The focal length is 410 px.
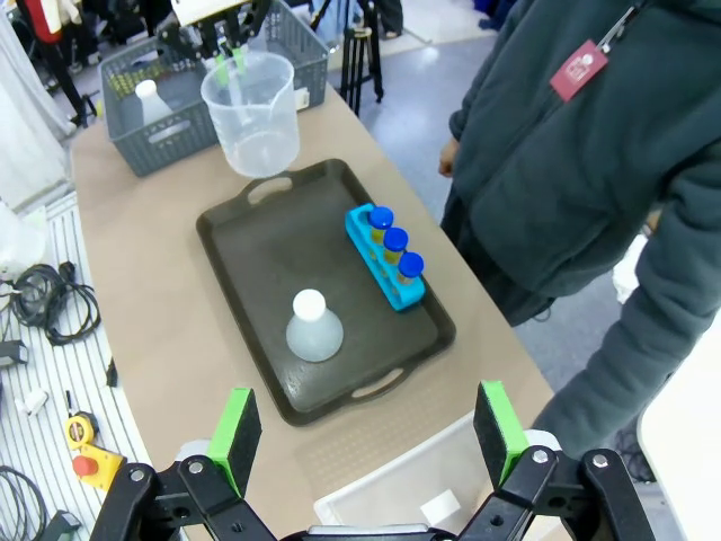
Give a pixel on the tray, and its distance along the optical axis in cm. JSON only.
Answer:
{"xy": [260, 283], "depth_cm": 64.0}

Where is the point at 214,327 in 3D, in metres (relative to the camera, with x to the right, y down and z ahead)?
(-0.229, 0.077, 0.610)

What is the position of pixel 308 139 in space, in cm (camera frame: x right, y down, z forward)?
(-10.5, -27.4, 77.2)

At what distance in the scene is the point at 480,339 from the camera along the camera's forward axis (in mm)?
625

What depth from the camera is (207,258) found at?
657 millimetres

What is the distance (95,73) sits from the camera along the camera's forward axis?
2070 mm

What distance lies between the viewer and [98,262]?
0.641 m

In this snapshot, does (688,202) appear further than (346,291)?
No

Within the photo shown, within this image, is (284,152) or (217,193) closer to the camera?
(284,152)

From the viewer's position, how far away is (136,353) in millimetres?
583

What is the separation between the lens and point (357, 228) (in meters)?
0.635

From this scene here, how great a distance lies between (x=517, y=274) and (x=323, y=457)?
1.394 feet

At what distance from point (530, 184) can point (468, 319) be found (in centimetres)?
23.4

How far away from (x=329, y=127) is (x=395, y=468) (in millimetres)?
635

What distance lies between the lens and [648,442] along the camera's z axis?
0.564m

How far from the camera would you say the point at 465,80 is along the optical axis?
2262 mm

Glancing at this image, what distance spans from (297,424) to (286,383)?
69 mm

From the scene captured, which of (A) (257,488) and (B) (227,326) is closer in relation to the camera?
(A) (257,488)
